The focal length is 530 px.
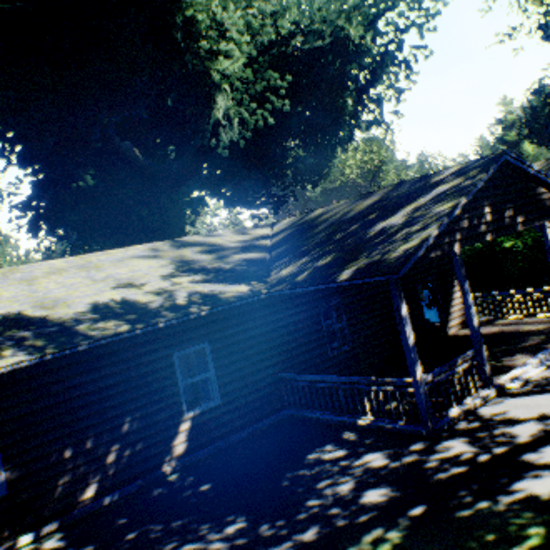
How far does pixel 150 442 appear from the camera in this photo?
1321 cm

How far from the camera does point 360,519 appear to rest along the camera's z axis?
920 cm

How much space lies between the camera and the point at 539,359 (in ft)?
47.5

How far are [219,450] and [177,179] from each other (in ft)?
54.5

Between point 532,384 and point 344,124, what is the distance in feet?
58.2

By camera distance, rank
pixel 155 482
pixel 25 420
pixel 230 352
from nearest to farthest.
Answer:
pixel 25 420
pixel 155 482
pixel 230 352

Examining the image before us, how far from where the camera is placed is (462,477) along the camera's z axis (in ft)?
31.7

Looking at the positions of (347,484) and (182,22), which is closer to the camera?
(347,484)

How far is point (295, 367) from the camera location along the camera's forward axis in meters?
16.0

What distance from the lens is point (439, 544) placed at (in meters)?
7.99

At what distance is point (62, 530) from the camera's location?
464 inches

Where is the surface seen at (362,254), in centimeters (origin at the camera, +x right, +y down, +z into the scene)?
(211, -56, 1268)

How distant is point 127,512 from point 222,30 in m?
15.3

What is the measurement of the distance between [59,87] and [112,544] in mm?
17202

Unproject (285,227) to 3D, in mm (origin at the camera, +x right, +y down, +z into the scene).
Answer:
(444, -1908, 20163)

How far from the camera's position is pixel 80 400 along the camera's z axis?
1234cm

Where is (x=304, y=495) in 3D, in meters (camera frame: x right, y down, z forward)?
(0.57, 4.00, 10.54)

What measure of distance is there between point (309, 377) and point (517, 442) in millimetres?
5506

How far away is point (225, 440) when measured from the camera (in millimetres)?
14271

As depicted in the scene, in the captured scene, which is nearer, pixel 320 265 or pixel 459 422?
pixel 459 422

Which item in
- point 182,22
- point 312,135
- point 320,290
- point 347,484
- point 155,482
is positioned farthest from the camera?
point 312,135

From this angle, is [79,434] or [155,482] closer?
[79,434]

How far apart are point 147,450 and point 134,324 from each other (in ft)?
10.3
